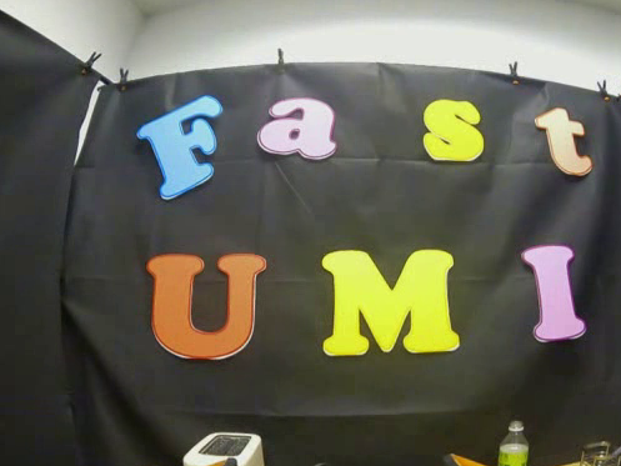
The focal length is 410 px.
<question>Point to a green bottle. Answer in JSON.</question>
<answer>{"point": [511, 450]}</answer>
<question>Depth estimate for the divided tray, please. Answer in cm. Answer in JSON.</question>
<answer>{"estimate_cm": null}</answer>
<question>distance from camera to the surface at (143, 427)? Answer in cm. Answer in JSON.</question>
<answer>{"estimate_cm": 86.0}</answer>
